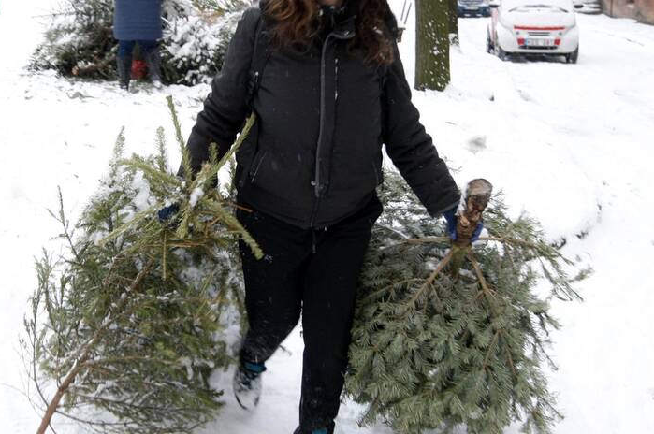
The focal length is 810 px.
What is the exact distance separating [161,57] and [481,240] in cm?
666

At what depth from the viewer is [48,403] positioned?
284cm

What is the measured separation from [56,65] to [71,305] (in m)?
7.10

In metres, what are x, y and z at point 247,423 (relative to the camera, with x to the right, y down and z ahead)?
(-0.31, 0.79, 3.17)

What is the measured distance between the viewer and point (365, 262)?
3.00m

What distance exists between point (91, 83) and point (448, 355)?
6873 mm

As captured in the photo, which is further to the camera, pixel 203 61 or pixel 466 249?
pixel 203 61

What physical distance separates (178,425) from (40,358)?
507mm

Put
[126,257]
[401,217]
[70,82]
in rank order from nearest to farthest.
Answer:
1. [126,257]
2. [401,217]
3. [70,82]

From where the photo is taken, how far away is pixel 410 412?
281 centimetres

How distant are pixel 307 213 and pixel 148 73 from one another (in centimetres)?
676

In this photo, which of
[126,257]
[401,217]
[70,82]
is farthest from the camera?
[70,82]

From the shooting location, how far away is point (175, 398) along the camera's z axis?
104 inches

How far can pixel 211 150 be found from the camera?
264cm

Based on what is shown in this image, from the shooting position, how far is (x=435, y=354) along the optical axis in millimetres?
2801

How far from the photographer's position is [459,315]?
2.84 m

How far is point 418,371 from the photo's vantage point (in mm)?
2842

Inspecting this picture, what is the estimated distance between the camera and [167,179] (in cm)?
250

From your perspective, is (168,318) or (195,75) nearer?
(168,318)

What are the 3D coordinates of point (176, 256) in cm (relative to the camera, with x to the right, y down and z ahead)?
(-50, 13, 267)

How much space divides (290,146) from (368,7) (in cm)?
53

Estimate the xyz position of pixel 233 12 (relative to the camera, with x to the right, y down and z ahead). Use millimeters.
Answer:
(-1125, -2458, 9629)
